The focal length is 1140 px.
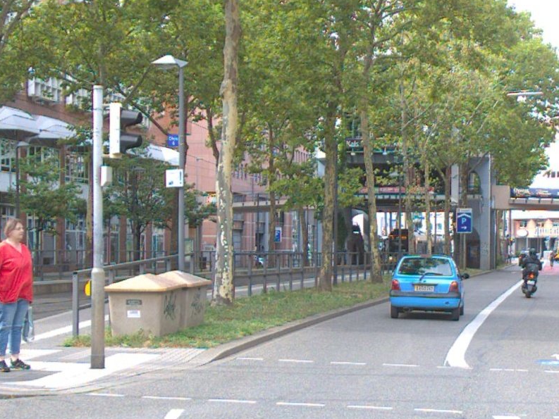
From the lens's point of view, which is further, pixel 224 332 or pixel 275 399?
pixel 224 332

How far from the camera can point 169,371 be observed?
45.8 feet

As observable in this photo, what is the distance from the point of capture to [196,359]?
1522 centimetres

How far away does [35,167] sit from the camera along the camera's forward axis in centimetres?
6576

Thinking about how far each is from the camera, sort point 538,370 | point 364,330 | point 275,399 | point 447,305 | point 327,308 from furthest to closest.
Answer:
point 327,308, point 447,305, point 364,330, point 538,370, point 275,399

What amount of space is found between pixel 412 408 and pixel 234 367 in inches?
150

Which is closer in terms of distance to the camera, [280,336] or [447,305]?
[280,336]

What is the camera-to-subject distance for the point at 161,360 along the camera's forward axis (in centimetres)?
1491

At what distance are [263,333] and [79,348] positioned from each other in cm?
364

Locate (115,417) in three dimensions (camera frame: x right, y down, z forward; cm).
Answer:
(-148, 180, 1039)

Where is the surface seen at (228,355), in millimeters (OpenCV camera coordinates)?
(-707, 1943, 15837)

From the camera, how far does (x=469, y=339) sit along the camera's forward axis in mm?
19273

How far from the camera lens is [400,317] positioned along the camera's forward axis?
24852mm

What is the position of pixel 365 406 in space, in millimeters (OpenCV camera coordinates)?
(843, 1850, 11109)

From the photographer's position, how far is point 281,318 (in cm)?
2187

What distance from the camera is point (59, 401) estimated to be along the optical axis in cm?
1125

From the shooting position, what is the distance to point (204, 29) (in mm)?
43675

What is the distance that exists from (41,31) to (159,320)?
27.3m

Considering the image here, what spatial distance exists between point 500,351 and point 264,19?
27281mm

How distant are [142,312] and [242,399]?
5999mm

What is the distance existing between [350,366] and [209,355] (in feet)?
6.54

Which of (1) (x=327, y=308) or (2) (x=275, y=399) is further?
(1) (x=327, y=308)

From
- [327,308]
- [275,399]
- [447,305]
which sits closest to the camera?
[275,399]
